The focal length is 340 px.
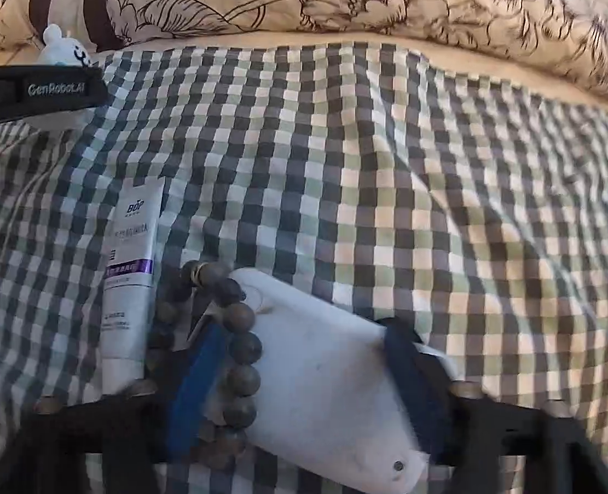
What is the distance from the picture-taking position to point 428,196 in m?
0.164

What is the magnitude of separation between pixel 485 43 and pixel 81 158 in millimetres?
313

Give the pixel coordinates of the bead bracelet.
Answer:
[244, 350]

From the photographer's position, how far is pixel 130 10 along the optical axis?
0.694ft

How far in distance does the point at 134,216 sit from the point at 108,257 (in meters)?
0.026

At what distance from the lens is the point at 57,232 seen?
16.3cm

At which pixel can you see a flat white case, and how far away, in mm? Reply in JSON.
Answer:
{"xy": [331, 389], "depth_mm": 113}

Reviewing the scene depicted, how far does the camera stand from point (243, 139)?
18.3 centimetres

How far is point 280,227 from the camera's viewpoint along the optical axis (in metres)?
0.159

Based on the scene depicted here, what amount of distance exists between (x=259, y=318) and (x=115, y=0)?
0.302m

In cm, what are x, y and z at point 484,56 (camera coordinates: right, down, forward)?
(15.0, -15.7, 21.8)

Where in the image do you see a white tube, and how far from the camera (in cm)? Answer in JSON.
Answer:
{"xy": [132, 285], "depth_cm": 14.3}

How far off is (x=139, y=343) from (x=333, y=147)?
138 millimetres

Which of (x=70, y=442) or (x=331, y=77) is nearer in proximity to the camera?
(x=70, y=442)

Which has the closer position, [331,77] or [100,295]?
[100,295]

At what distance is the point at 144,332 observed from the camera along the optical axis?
0.136 m

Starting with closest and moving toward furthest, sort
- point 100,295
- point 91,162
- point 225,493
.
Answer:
point 225,493
point 100,295
point 91,162

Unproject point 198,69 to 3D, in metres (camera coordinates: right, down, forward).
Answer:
(-0.076, -0.127, 0.211)

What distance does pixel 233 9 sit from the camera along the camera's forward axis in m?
0.212

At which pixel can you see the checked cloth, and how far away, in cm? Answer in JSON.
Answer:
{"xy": [413, 175], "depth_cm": 16.7}

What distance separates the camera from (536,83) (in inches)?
8.25
